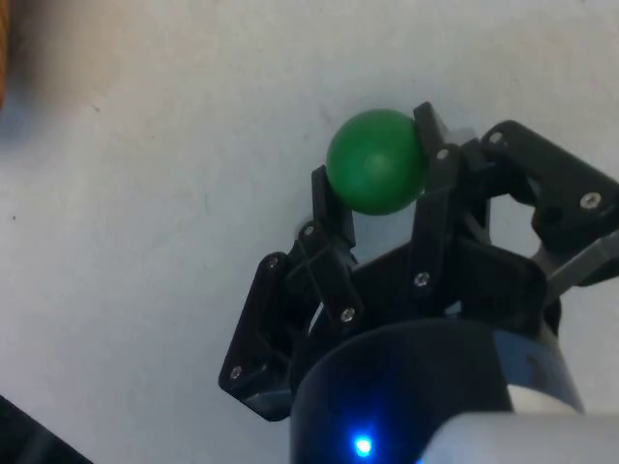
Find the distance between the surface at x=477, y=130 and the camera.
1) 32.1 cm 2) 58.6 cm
1) 32.1 cm
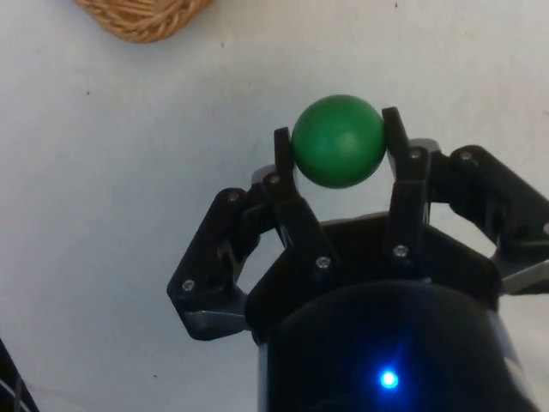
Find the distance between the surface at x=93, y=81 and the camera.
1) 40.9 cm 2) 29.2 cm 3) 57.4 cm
1) 40.9 cm
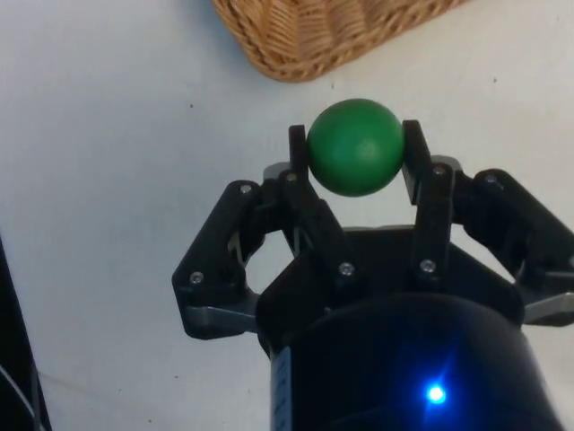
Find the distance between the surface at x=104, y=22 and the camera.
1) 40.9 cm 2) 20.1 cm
1) 40.9 cm
